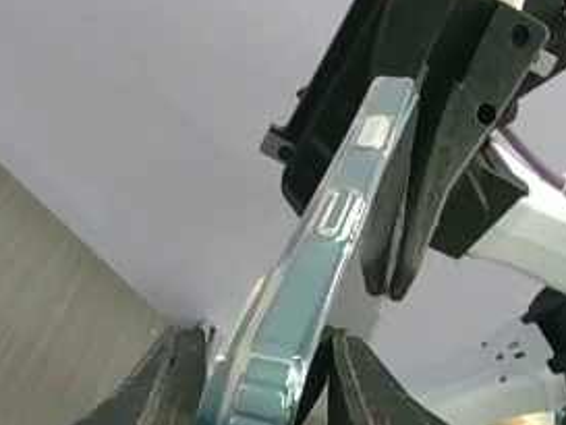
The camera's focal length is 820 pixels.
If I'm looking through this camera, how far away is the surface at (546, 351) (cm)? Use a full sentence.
Measured from the camera, the surface at (546, 351) is 59.0 centimetres away.
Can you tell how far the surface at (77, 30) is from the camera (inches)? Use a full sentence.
The surface at (77, 30) has a depth from the camera of 31.6 inches.
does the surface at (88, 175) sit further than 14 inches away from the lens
yes
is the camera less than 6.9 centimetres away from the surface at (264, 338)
no
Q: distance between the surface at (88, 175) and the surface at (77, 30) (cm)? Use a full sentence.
The real-world distance between the surface at (88, 175) and the surface at (77, 30) is approximately 15.0 centimetres.
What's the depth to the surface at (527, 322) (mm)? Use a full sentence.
The camera sees the surface at (527, 322) at a depth of 615 millimetres.
